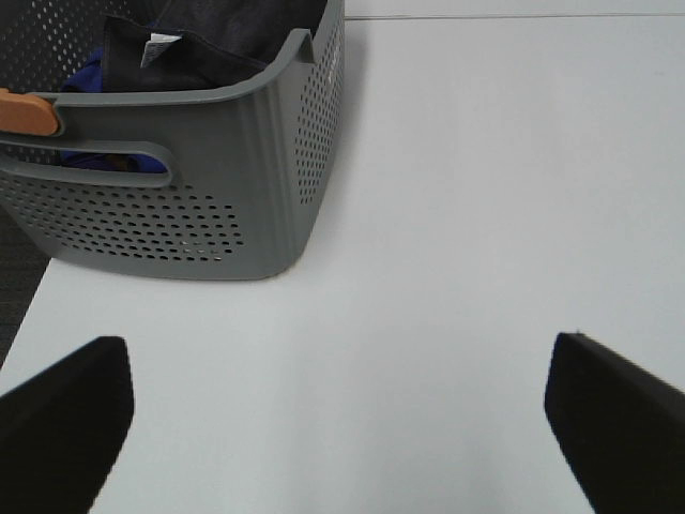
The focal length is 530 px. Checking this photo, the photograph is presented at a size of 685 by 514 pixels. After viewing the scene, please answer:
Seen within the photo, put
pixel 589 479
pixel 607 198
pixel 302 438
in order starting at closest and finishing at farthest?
pixel 589 479, pixel 302 438, pixel 607 198

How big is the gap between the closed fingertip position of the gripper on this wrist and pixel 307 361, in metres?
0.271

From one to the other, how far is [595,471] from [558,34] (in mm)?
651

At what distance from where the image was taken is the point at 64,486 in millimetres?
94

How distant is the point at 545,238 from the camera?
1.474ft

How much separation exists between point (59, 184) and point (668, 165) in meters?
0.516

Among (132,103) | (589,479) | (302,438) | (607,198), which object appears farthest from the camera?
(607,198)

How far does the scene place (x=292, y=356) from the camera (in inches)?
15.20

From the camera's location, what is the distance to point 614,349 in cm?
38.3

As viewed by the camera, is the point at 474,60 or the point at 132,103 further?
the point at 474,60

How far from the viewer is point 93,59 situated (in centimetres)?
51.5

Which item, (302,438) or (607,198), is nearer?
(302,438)

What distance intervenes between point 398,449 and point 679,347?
218 mm

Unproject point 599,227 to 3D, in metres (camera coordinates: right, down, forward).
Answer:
(0.222, -0.005, 0.456)

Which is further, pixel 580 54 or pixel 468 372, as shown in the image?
pixel 580 54

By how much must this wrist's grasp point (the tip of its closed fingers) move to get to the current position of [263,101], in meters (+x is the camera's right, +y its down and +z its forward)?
(-0.042, -0.105, 0.172)

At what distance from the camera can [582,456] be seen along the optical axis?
0.108 meters

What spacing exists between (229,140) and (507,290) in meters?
0.247

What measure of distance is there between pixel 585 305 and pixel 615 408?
341 millimetres

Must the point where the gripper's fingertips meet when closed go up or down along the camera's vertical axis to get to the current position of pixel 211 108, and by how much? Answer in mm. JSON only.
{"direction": "up", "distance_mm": 98}

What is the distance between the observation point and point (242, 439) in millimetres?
349

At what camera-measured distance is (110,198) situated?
35.0cm

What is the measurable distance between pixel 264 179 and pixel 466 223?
0.666 feet

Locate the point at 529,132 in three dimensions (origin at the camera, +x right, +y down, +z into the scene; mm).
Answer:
(190, -102, 535)

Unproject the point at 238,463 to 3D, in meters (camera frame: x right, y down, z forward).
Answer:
(-0.065, 0.147, 0.340)

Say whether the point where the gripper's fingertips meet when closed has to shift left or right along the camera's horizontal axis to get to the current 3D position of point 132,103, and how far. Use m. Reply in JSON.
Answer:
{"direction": "left", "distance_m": 0.106}

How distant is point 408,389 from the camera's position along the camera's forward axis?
14.48 inches
